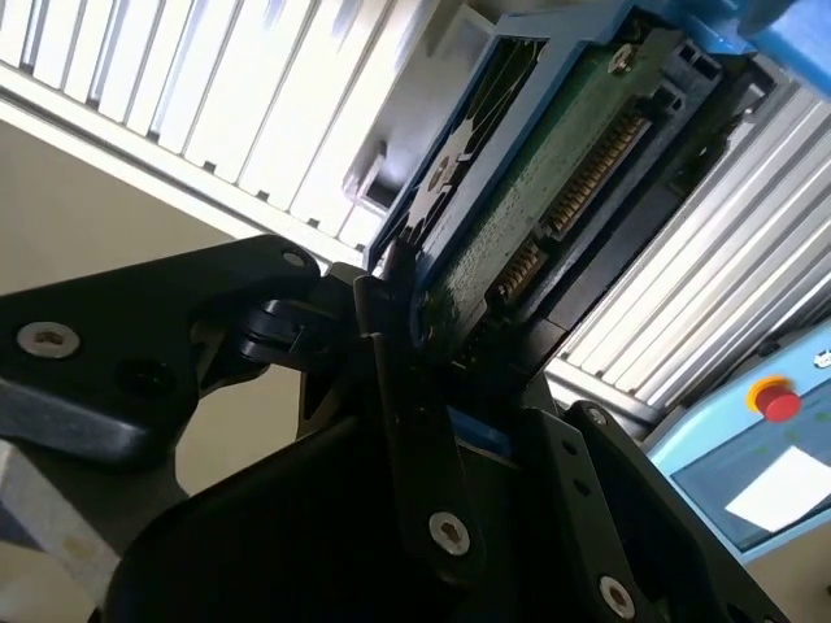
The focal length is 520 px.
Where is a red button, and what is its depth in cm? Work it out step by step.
Pixel: (777, 403)
Opposite edges: (761, 412), (795, 394)
Size in the image = sqrt((795 - 761)^2 + (412 - 394)^2) = 38 px
Physical size: about 2.8 cm
Distance = focal length * physical size / size in the image = 520 * 2.8 / 38 = 38.3 cm
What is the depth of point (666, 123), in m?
0.090
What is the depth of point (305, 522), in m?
0.068
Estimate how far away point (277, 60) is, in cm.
32.5
